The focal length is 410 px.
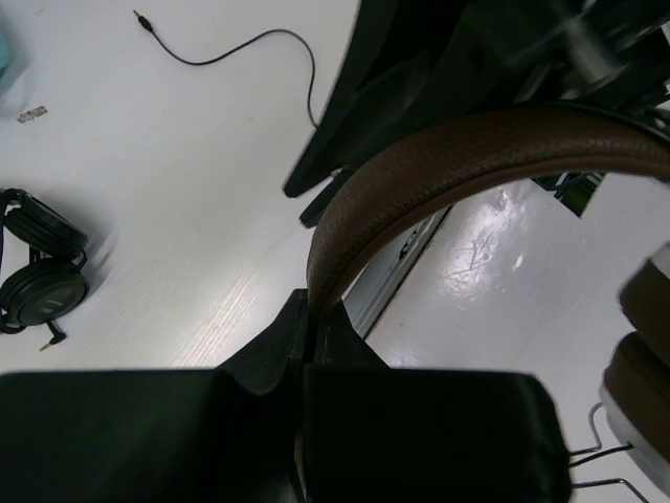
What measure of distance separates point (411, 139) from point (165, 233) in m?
0.38

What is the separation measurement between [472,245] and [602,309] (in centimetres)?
16.6

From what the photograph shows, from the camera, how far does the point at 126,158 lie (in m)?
0.43

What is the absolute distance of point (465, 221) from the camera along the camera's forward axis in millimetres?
456

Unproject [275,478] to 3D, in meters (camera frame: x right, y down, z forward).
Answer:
(-0.010, 0.037, 0.067)

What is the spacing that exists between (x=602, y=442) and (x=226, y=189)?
1.621 feet

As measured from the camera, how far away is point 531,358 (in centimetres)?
44.7

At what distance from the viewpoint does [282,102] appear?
0.45m

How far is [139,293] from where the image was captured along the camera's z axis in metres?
0.42

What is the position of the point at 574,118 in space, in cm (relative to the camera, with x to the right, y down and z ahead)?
(5.4, -3.1, 9.3)

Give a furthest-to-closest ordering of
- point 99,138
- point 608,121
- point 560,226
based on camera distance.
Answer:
point 560,226
point 99,138
point 608,121

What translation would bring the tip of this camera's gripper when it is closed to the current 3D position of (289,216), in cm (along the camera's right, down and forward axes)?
(-4.3, -5.8, 29.5)

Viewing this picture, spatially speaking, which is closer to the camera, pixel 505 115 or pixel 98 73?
pixel 505 115

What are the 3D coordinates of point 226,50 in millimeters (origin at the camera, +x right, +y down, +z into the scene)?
(-120, -227, 454)

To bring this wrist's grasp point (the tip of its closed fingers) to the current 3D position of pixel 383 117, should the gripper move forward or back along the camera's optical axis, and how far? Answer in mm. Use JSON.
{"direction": "forward", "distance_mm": 33}

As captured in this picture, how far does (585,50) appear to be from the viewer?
99 mm

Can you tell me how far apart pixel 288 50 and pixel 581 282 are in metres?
0.42

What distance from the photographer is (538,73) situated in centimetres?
10.2

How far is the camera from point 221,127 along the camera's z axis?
1.462 feet

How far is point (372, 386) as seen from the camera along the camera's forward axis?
3.3 centimetres

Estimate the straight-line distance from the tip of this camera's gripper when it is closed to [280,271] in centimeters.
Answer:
29.3

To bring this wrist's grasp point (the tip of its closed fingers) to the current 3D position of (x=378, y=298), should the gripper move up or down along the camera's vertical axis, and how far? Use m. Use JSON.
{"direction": "down", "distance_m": 0.030}

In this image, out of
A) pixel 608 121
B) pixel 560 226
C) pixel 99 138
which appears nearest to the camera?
pixel 608 121

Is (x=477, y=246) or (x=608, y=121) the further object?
(x=477, y=246)

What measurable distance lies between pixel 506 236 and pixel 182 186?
14.06 inches

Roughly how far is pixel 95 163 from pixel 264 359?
0.44 meters

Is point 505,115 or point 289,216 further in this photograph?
point 289,216
